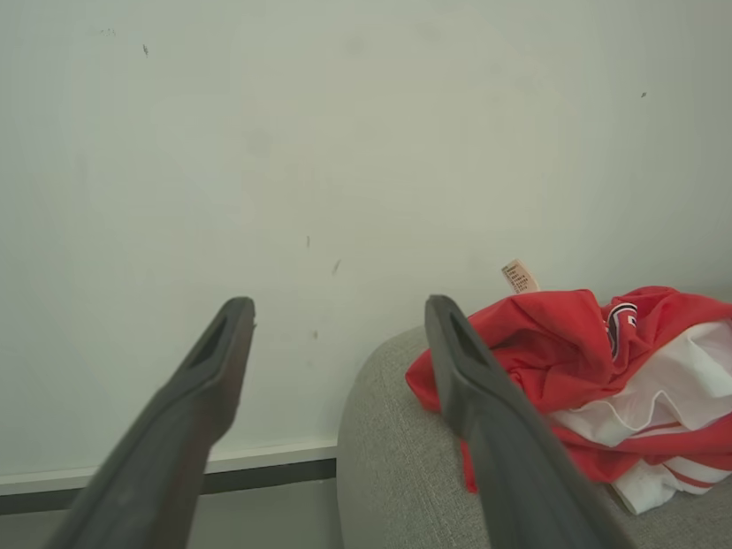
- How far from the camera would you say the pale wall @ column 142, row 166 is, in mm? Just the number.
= 449
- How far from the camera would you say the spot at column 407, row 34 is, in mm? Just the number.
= 451
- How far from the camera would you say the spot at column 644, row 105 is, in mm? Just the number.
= 523
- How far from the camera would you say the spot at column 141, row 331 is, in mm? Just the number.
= 508
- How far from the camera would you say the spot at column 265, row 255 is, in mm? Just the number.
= 505
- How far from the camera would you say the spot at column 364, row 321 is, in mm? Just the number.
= 558
